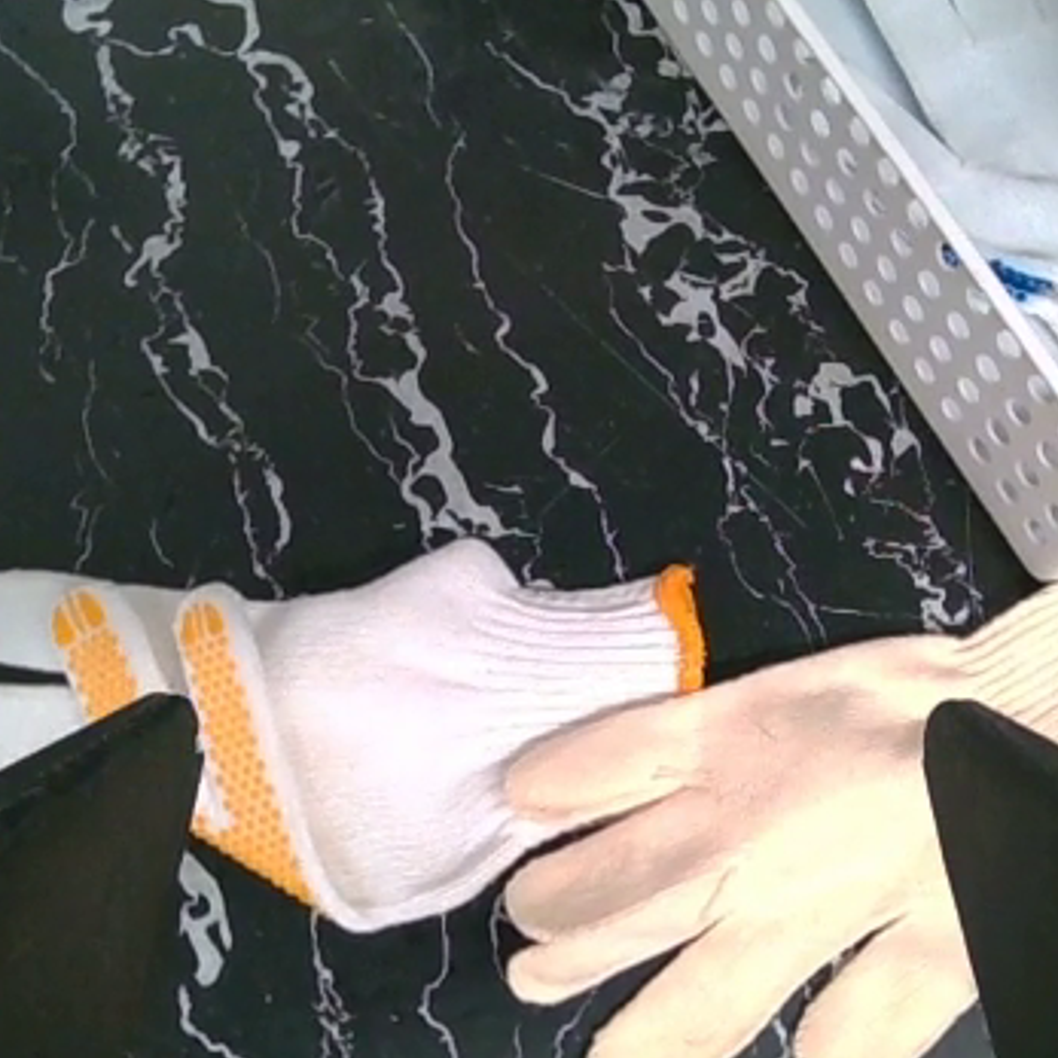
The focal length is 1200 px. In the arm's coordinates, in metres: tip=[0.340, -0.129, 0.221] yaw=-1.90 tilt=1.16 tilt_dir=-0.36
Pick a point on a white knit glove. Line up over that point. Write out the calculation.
White knit glove: pixel (367, 714)
Going straight down, the gripper lands at: (511, 841)
Offset right in the image: about -0.042 m
Offset up in the image: about 0.034 m
Image right, in the arm's axes = (cos(yaw), sin(yaw)) = (cos(-1.90), sin(-1.90)) = (-0.323, -0.946)
Image up, in the arm's axes = (-sin(yaw), cos(yaw)) = (0.946, -0.323)
Move = offset right * image right + offset up * image up = -0.042 * (-0.323, -0.946) + 0.034 * (0.946, -0.323) = (0.046, 0.029) m
Target = tip + move = (0.340, -0.129) + (0.046, 0.029) = (0.386, -0.100) m
Length of the move = sqrt(0.046^2 + 0.029^2) = 0.054 m
Already lined up (within 0.02 m)? 0.054 >= 0.02, so no
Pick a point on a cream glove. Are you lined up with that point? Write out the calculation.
Cream glove: pixel (775, 839)
Going straight down, the gripper lands at: (511, 841)
Offset right in the image: about 0.073 m
Offset up in the image: about 0.001 m
Image right, in the arm's axes = (cos(yaw), sin(yaw)) = (cos(-1.90), sin(-1.90)) = (-0.323, -0.946)
Image up, in the arm's axes = (-sin(yaw), cos(yaw)) = (0.946, -0.323)
Move = offset right * image right + offset up * image up = 0.073 * (-0.323, -0.946) + 0.001 * (0.946, -0.323) = (-0.023, -0.069) m
Target = tip + move = (0.340, -0.129) + (-0.023, -0.069) = (0.317, -0.198) m
Length of the move = sqrt((-0.023)^2 + (-0.069)^2) = 0.073 m
Lined up (within 0.02 m)? 0.073 >= 0.02, so no
